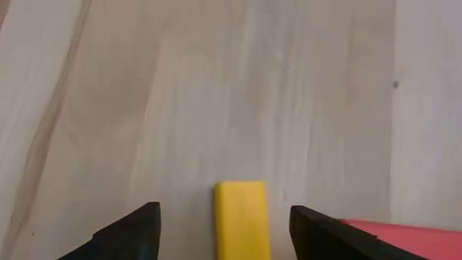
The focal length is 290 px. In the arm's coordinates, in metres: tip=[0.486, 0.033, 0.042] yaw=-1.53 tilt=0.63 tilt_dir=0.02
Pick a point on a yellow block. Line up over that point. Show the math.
Yellow block: at (244, 248)
Spot straight below the gripper: (219, 221)
Error right in the picture ≈ 0.012 m
Error up in the picture ≈ -0.012 m
Picture right, in the arm's axes = (cos(yaw), sin(yaw)) = (cos(-1.53), sin(-1.53)) = (0.041, -0.999)
Picture up, in the arm's axes = (-sin(yaw), cos(yaw)) = (0.999, 0.041)
Move = error right × picture right + error up × picture up = 0.012 × (0.041, -0.999) + (-0.012) × (0.999, 0.041) = (-0.011, -0.012) m
Goal = tip + move = (0.486, 0.033) + (-0.011, -0.012) = (0.475, 0.021) m
Length of the move = √((-0.011)² + (-0.012)²) = 0.016 m
Already lined up (within 0.02 m)? 0.016 < 0.02, so yes
